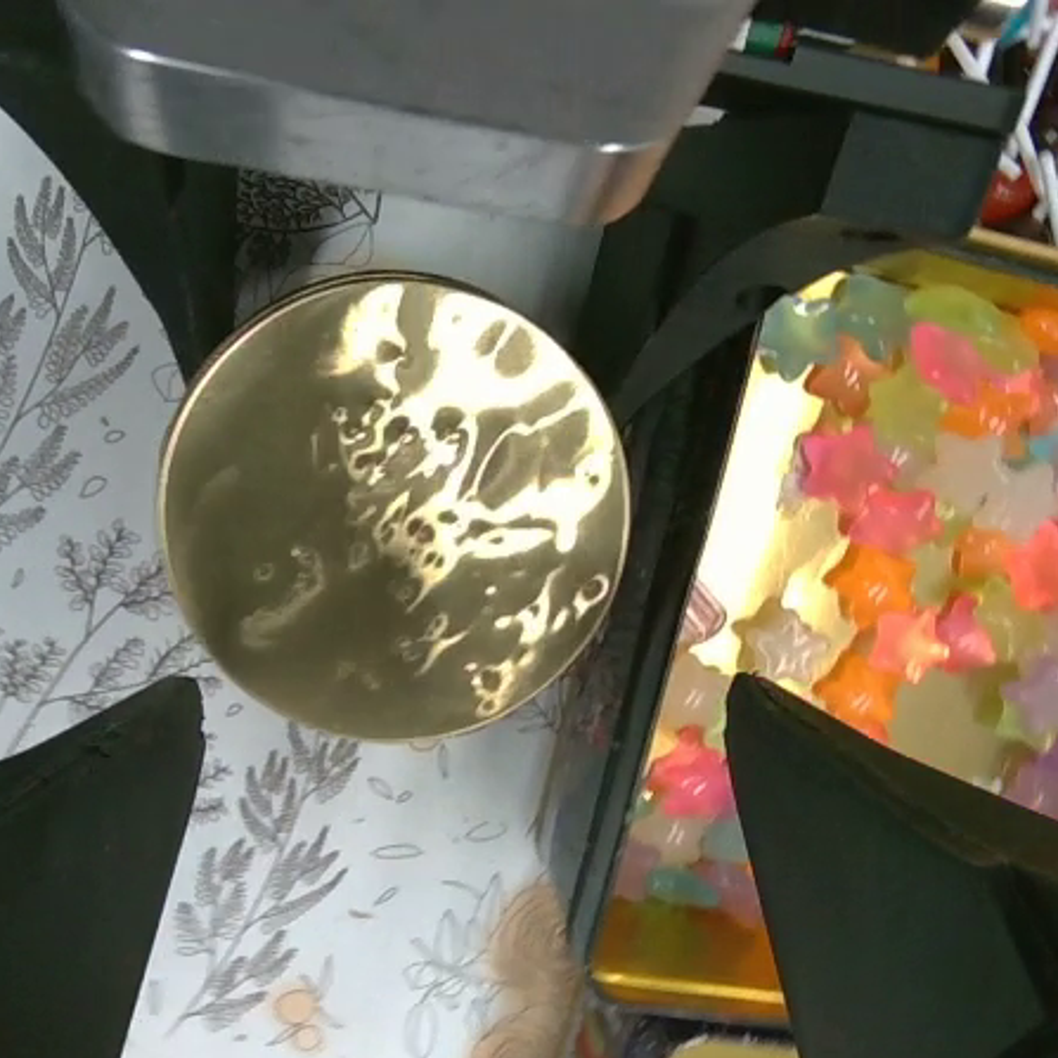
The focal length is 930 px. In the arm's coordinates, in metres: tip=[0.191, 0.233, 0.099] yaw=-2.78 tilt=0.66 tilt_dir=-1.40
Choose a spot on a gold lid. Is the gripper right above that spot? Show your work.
Gold lid: pixel (394, 479)
Going straight down, the gripper lands at: (450, 663)
Gap right in the image ≈ -0.010 m
Gap up in the image ≈ 0.034 m
Image right, in the arm's axes = (cos(yaw), sin(yaw)) = (cos(-2.78), sin(-2.78)) = (-0.935, -0.354)
Image up, in the arm's axes = (-sin(yaw), cos(yaw)) = (0.354, -0.935)
Move = gap right × image right + gap up × image up = -0.010 × (-0.935, -0.354) + 0.034 × (0.354, -0.935) = (0.021, -0.028) m
Target = tip + move = (0.191, 0.233) + (0.021, -0.028) = (0.212, 0.205) m
Length of the move = √(0.021² + (-0.028)²) = 0.035 m
Lined up (within 0.02 m)? 0.035 ≥ 0.02, so no
